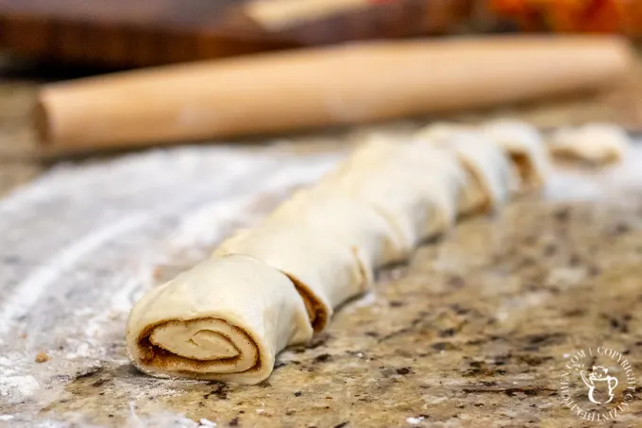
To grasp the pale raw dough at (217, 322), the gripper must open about 54 millimeters.
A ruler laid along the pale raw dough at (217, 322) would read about 79 millimeters.
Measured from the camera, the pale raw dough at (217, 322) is 532 millimeters away.
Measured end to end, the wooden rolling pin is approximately 431 millimeters.
